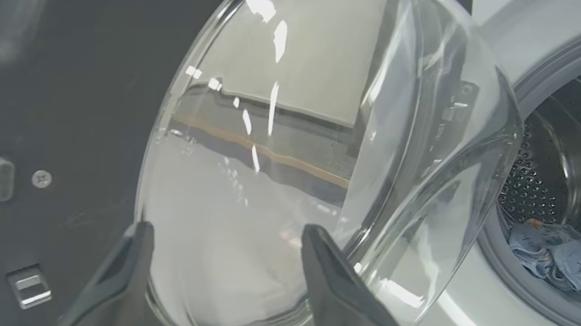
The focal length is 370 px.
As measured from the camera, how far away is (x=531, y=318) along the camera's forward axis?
474mm

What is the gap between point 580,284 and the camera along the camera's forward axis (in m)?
0.475

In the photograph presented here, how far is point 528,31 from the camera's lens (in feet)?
1.435

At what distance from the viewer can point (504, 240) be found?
490 mm

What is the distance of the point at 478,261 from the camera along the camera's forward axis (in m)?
0.501

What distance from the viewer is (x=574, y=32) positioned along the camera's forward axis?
16.32 inches

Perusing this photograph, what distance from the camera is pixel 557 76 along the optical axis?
43.0cm
